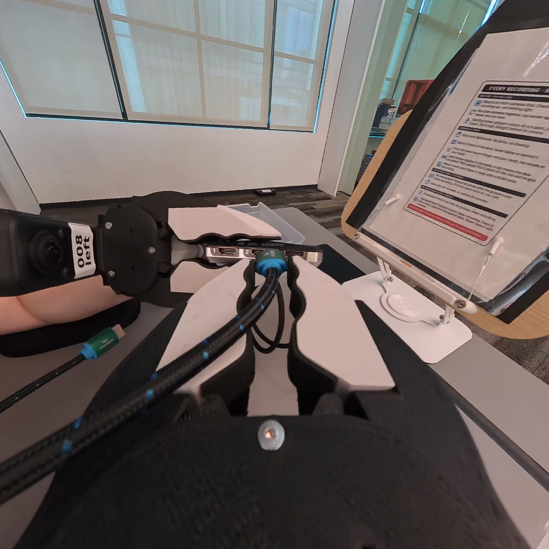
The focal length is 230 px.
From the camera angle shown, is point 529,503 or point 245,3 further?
point 245,3

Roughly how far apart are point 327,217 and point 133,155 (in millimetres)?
2170

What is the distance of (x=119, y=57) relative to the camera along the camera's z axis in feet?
6.42

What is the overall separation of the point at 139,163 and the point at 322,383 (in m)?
2.94

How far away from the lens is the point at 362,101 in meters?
2.98

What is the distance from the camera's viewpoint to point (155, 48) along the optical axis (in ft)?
6.66

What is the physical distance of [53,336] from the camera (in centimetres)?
34.2

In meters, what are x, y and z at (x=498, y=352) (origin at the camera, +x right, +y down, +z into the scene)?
(0.412, 0.143, 0.423)

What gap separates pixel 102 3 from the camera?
1.76 m

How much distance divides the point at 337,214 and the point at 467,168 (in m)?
2.68

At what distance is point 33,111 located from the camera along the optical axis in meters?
1.88

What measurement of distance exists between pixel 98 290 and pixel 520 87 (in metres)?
0.59

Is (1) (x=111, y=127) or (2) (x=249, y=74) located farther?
(2) (x=249, y=74)

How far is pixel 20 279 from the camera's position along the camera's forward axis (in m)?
0.12

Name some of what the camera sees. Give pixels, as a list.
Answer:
- large windows [190, 59]

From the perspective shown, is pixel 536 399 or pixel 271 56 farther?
pixel 271 56

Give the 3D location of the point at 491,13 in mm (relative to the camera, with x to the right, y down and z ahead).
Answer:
(3266, -3942, 3473)

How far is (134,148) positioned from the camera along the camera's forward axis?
228.5 centimetres
